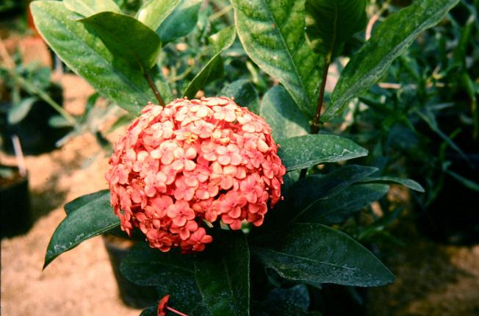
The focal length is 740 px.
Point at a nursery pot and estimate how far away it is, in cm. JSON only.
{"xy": [123, 284], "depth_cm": 89.7}
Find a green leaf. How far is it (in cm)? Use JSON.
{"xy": [320, 257], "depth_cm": 52.1}
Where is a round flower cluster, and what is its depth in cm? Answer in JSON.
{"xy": [194, 172], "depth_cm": 48.5}
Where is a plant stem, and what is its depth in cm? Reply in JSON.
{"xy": [319, 107], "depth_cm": 57.2}
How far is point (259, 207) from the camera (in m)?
0.492
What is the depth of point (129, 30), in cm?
53.5
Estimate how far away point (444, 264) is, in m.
1.054
